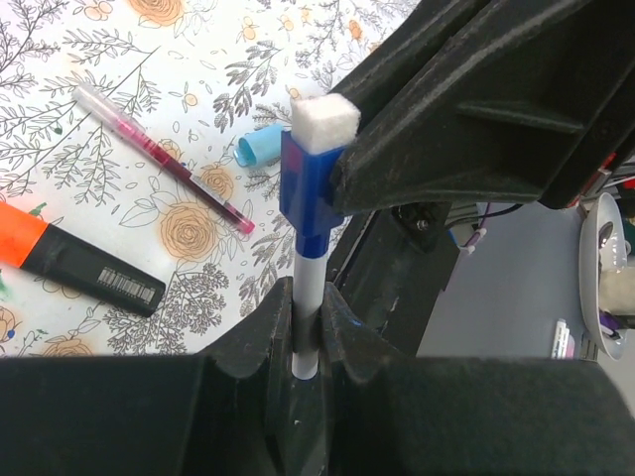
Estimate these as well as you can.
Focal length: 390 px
Prompt: From where the camera sits, does the spot at pixel (x=58, y=257) lie nearer than the spot at pixel (x=120, y=206)?
Response: yes

Prompt: Tell me the distance from the viewpoint to the spot at pixel (x=41, y=158). Measure in metres. Number only.
Response: 0.219

Prompt: Estimate how far from the lens the spot at pixel (x=267, y=258) is. Measure in metres. Number only.
Response: 0.303

Prompt: The spot at pixel (x=207, y=16) — depth, in metres? Number only.
Response: 0.300

Prompt: Does the spot at pixel (x=215, y=309) appear deeper in the image than the spot at pixel (x=329, y=35)?
Response: no

Prompt: Estimate the true distance between the spot at pixel (x=58, y=257) and the spot at pixel (x=215, y=309). Measure in metres. Number only.
Response: 0.103

